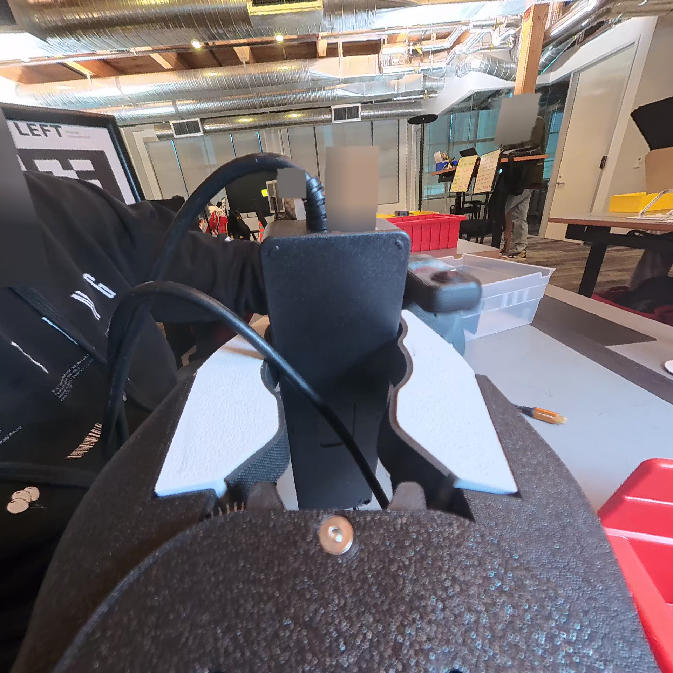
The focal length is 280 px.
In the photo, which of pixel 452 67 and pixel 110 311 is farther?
pixel 452 67

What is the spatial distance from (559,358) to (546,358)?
0.63 inches

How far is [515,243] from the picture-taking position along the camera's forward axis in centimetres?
358.3

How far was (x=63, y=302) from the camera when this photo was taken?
284 millimetres

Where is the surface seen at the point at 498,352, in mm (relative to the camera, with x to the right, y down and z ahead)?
(257, 25, 448)

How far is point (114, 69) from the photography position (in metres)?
4.278

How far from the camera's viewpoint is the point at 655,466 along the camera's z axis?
14.3 centimetres

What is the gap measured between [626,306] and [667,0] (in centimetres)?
369.4

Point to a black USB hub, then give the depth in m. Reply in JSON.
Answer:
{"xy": [333, 306], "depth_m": 0.097}

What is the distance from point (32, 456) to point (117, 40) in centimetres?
443.9

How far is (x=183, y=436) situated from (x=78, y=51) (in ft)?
15.841

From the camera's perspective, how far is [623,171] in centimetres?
380.8

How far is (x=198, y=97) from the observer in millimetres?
4747

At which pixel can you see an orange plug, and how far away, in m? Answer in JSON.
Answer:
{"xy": [544, 415], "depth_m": 0.310}

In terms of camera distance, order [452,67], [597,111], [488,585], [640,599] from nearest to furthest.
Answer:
[488,585] < [640,599] < [597,111] < [452,67]

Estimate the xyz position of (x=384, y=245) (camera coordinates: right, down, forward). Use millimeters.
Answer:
(15, -29, 89)

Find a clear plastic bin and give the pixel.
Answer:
(510, 291)

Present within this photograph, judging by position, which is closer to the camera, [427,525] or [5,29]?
[427,525]

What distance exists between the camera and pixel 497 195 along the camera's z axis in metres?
3.067

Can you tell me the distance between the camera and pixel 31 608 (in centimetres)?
19.9
